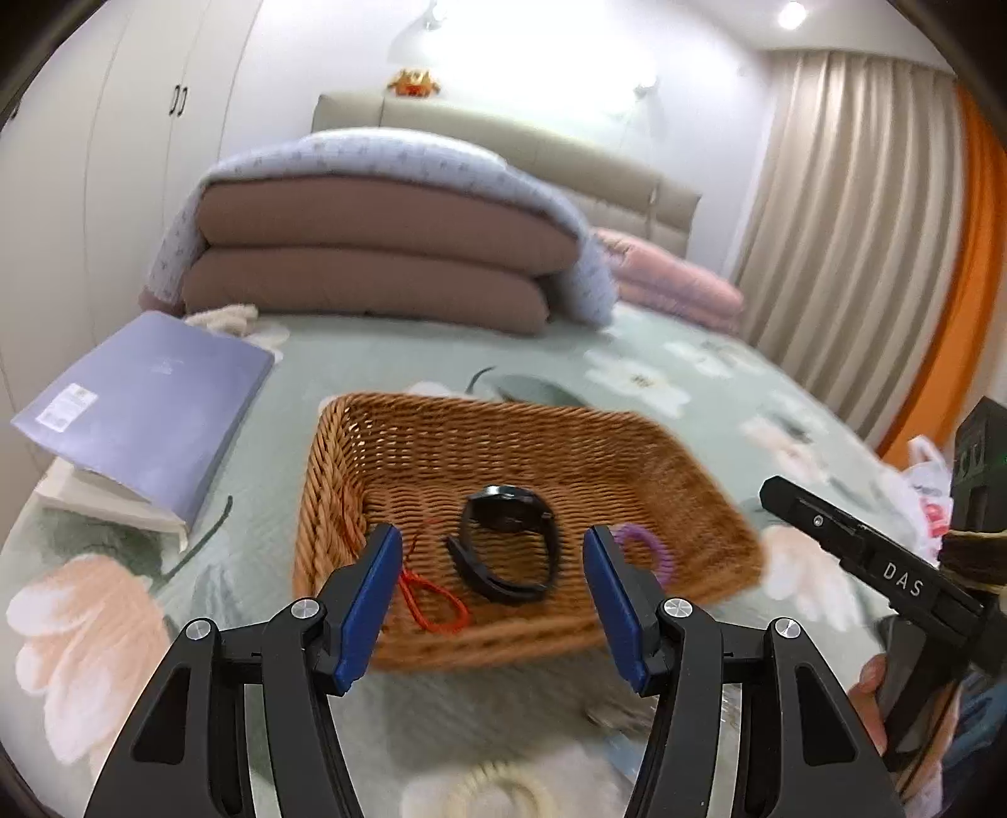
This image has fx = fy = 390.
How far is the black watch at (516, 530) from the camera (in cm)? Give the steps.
True size ≈ 6.4 cm
Edges: (480, 594), (537, 495)
Size in pixels = √((537 − 480)² + (594 − 495)²) = 114 px
Distance = focal length × true size ÷ size in pixels = 390 × 6.4 ÷ 114 = 21.9 cm
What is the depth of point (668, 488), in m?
0.306
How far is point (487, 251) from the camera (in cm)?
56.7
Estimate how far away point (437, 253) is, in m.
0.548
